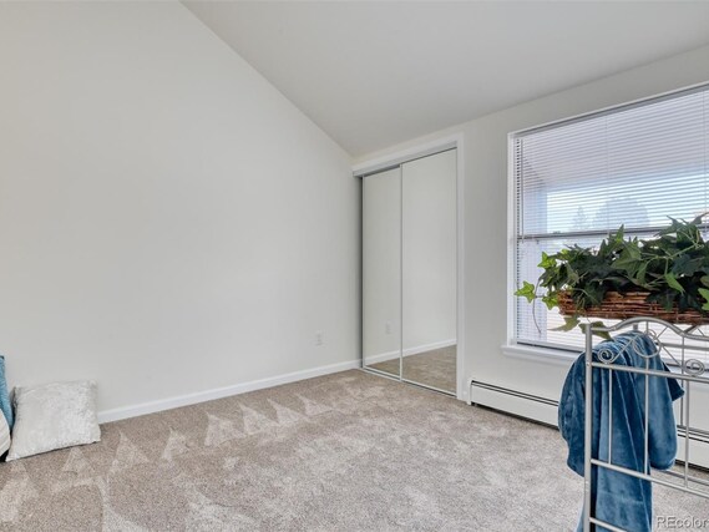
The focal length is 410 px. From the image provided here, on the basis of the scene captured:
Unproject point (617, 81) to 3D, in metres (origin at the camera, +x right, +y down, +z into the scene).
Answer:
(1.57, -1.11, 2.50)

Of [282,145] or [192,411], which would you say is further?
[282,145]

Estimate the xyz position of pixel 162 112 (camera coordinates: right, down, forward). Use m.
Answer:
(-1.47, -1.17, 3.03)

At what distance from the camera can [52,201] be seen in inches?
102

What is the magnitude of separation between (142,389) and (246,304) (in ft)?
3.31

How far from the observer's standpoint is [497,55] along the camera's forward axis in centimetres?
260

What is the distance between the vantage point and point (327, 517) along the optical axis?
1768 mm

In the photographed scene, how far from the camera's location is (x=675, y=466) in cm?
222

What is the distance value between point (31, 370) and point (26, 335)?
229mm

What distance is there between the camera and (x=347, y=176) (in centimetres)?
423

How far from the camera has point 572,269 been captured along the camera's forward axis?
1193 millimetres

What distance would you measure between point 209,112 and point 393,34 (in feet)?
5.14

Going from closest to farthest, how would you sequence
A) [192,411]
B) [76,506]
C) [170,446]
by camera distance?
[76,506] → [170,446] → [192,411]

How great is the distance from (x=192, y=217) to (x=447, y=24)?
226 centimetres

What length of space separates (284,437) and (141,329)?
53.0 inches

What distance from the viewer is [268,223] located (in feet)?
11.9

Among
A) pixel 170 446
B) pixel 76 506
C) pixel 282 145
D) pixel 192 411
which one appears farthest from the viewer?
pixel 282 145

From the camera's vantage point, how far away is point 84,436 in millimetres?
2425

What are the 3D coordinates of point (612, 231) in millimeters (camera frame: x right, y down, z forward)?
(1559, -211, 2526)

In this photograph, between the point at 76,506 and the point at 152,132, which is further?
the point at 152,132

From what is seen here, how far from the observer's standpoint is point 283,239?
3.72 m

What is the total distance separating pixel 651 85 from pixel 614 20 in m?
0.46
